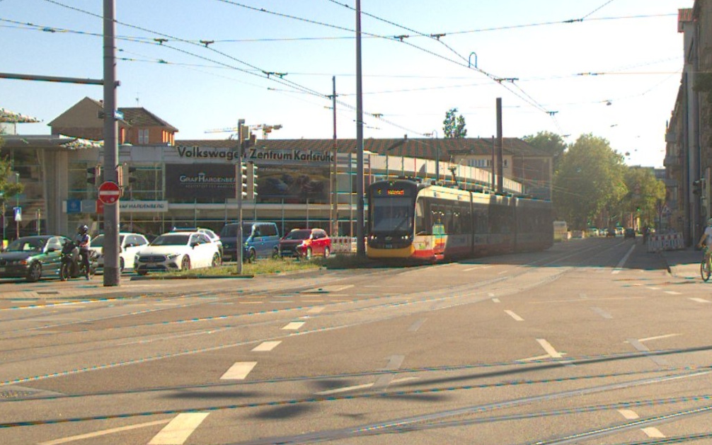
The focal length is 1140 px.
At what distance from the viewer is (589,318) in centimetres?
1764

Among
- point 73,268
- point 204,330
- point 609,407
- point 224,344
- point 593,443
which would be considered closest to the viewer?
point 593,443

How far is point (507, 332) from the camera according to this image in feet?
51.6

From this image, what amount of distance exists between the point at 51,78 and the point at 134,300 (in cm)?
957

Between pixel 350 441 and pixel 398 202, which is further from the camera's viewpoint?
pixel 398 202

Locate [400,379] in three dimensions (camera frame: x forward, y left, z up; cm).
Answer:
(1126, -44, -147)

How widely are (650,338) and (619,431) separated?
22.8 feet

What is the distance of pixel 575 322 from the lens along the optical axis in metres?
17.1

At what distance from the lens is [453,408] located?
31.0ft

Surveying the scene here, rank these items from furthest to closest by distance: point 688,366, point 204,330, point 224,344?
point 204,330 > point 224,344 > point 688,366

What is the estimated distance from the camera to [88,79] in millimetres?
31616

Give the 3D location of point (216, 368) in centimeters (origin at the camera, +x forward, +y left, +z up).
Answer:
(1230, 148, -149)

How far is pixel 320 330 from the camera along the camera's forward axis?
55.7ft

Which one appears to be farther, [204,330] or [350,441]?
[204,330]

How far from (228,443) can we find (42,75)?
25679mm

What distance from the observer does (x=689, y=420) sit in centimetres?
868

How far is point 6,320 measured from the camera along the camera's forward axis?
64.9 ft

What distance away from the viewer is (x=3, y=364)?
42.7 feet

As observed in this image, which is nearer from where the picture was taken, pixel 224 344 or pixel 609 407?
pixel 609 407

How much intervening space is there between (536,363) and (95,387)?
15.3 ft

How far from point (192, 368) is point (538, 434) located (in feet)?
17.1

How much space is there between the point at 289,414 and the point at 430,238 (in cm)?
3876

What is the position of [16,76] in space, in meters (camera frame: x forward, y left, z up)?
(32.15, 9.41, 3.86)
